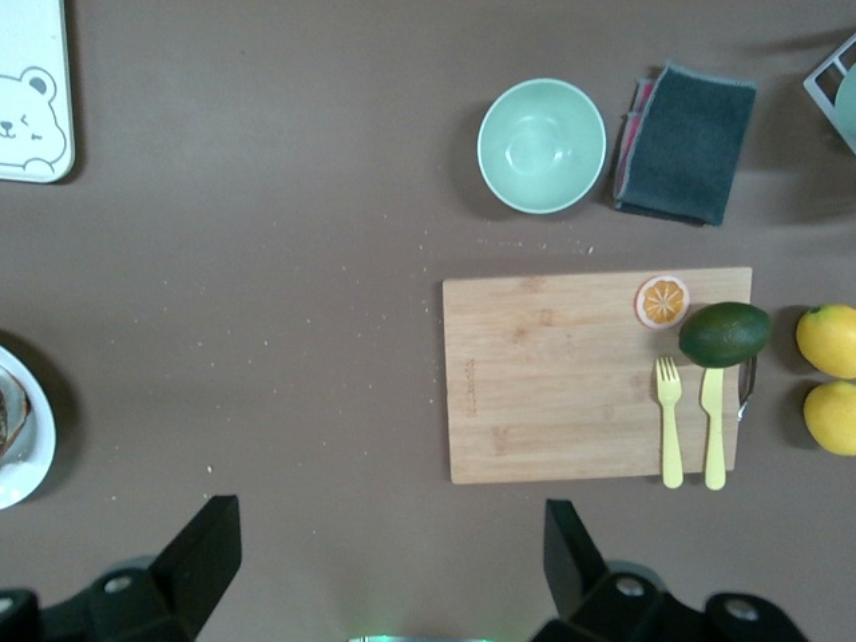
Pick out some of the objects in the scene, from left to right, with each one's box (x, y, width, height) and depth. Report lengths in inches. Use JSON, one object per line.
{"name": "white bear tray", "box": [0, 0, 75, 183], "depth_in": 20.6}
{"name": "white plate", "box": [0, 346, 56, 164], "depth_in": 22.9}
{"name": "bread slice", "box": [0, 366, 31, 90], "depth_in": 22.1}
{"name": "wooden cutting board", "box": [443, 268, 309, 215], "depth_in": 22.3}
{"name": "mint green bowl", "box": [477, 79, 130, 135], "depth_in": 20.3}
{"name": "dark green cloth", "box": [614, 64, 142, 162], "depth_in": 20.0}
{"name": "orange slice", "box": [635, 276, 55, 53], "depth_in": 21.3}
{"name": "yellow fork", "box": [655, 357, 28, 131], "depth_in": 21.8}
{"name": "green avocado", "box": [678, 302, 94, 66], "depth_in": 19.4}
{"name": "yellow knife", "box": [701, 368, 25, 123], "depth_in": 22.2}
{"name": "yellow lemon", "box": [796, 304, 60, 75], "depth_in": 20.5}

